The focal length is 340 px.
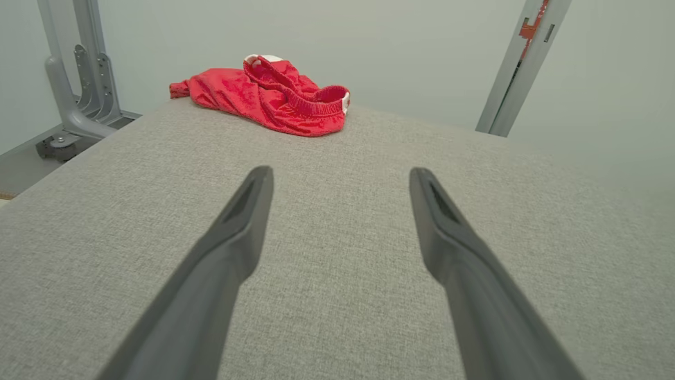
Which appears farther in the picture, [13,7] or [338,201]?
[13,7]

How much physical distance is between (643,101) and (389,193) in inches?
27.96

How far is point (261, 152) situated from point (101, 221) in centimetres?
14.8

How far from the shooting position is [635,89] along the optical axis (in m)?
0.662

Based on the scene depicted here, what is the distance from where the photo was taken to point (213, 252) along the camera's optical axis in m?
0.072

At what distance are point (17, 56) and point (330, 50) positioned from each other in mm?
672

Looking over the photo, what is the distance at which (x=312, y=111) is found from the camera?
15.37 inches

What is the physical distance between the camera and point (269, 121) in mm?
388

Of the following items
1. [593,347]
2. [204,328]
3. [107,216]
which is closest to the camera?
[204,328]

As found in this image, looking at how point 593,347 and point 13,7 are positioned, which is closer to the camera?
point 593,347

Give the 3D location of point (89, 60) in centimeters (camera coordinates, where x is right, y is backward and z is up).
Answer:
(-65.0, -82.8, 33.7)

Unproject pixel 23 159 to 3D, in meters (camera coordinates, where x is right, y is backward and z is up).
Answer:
(-0.743, -0.759, 0.071)

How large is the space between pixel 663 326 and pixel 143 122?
519 millimetres

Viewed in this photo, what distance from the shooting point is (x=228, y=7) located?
0.718m

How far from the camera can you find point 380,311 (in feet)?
0.737

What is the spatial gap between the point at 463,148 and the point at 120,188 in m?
0.366

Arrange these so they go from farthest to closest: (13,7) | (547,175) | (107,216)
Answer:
(13,7) > (547,175) > (107,216)

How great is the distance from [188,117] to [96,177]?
0.441 feet

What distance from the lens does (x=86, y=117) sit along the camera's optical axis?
831 mm

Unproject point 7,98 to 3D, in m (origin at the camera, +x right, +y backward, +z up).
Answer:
(-0.705, -0.668, 0.192)

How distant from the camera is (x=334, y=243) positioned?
0.851 ft

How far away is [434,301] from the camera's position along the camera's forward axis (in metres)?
0.234
